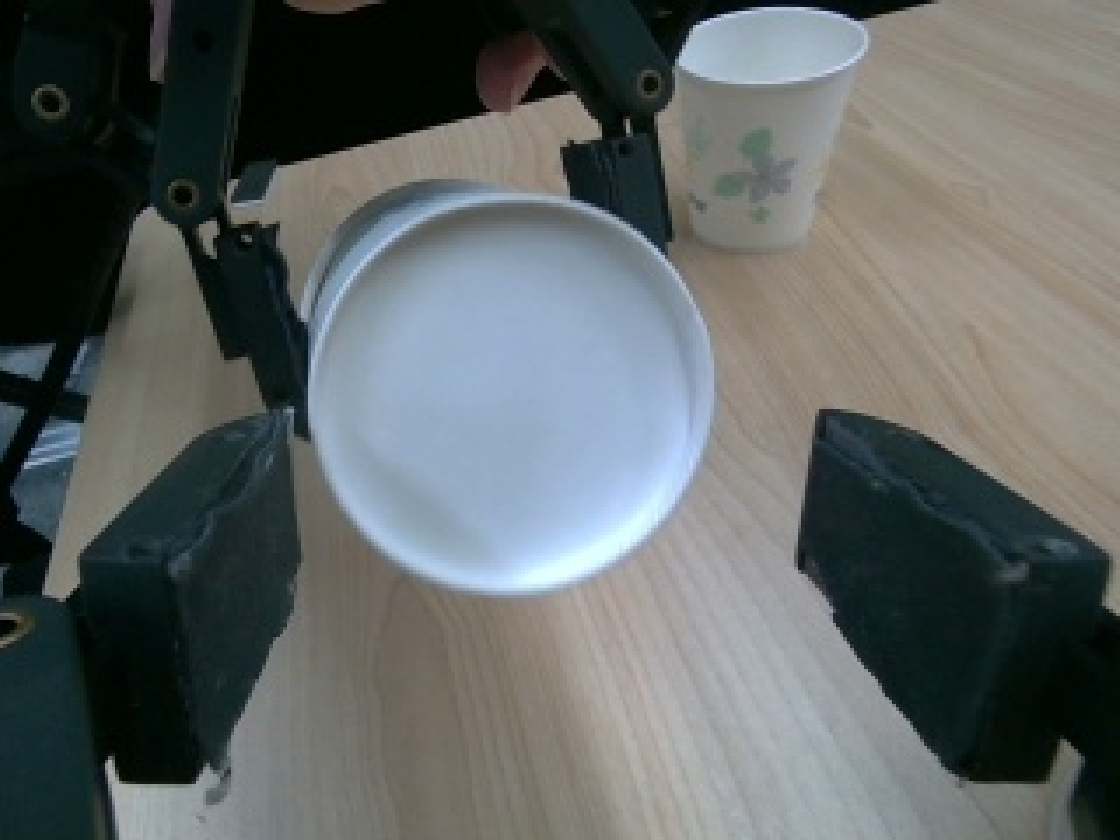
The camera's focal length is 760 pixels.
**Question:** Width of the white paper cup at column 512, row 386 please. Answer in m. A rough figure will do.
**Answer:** Best guess: 0.06 meters.

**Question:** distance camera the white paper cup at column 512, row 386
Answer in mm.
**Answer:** About 106 millimeters.

